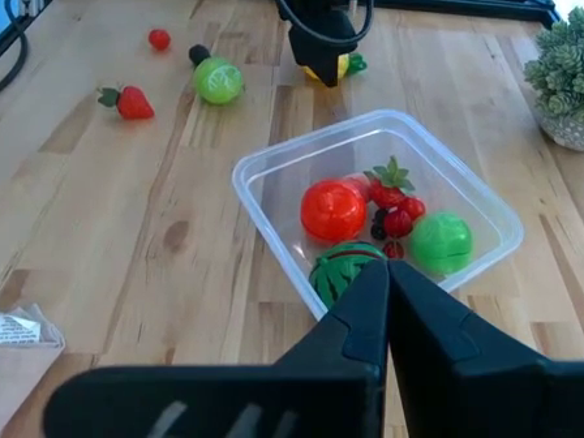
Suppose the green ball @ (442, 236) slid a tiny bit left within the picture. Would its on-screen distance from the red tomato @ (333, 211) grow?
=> no
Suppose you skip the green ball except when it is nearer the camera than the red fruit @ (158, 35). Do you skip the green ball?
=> no
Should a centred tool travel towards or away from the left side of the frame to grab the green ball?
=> away from
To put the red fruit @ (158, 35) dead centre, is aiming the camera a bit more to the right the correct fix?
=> no
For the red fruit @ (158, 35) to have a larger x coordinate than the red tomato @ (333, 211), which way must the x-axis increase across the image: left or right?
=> left
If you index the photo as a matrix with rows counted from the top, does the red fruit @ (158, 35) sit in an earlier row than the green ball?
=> yes
